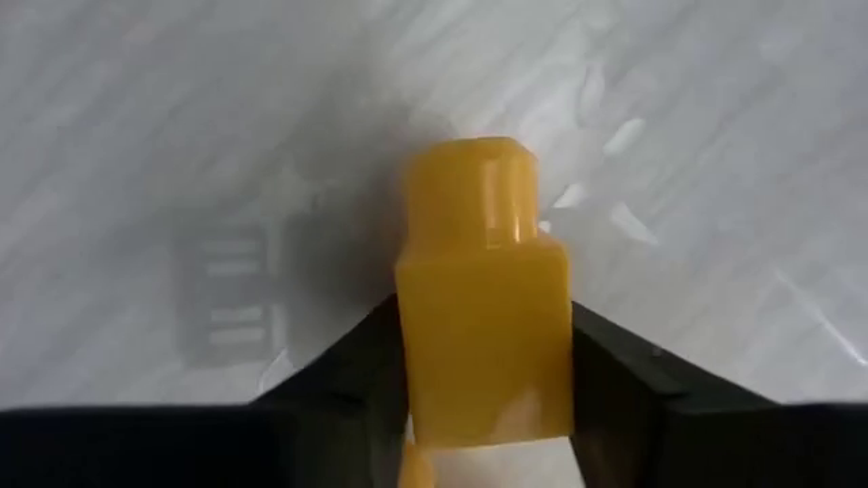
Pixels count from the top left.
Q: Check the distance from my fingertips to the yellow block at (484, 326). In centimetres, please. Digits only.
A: 2.8
